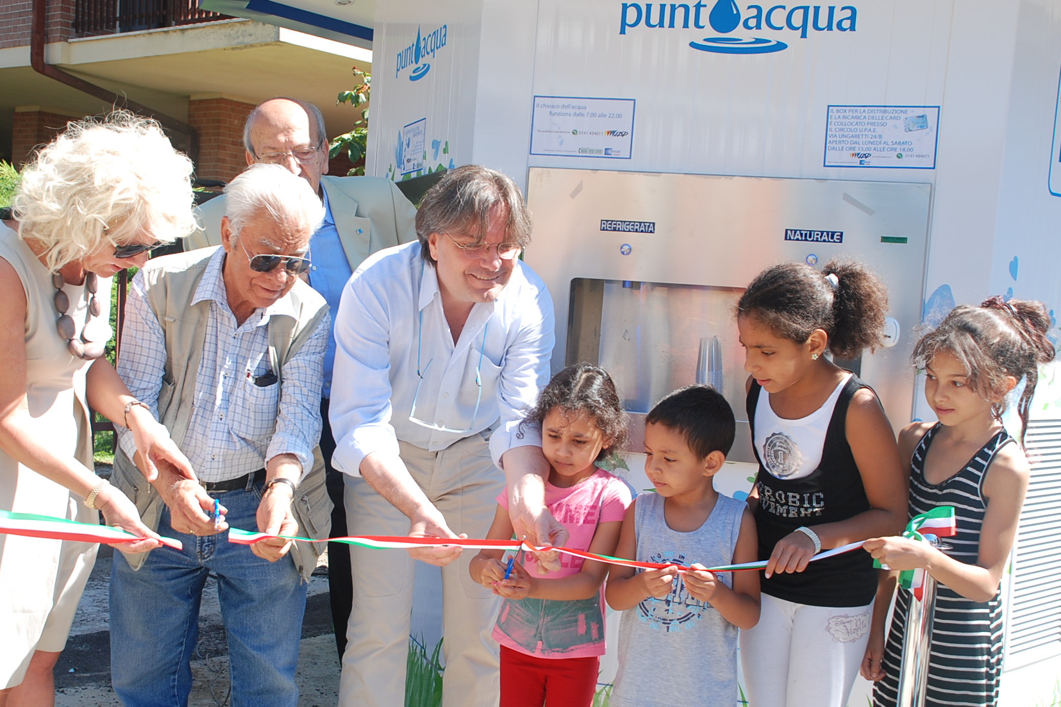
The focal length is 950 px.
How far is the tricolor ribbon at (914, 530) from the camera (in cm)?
242.2
